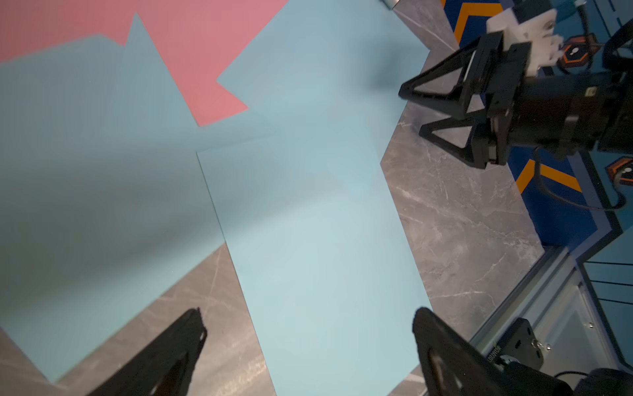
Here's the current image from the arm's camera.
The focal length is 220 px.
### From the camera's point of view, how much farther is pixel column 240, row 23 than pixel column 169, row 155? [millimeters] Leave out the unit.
51

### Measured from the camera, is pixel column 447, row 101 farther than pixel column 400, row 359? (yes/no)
No.

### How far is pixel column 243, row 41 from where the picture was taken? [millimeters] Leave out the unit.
254

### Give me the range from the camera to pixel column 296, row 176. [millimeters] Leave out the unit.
250

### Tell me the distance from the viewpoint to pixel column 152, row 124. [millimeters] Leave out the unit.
205

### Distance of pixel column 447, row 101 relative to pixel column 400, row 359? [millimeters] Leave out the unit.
268

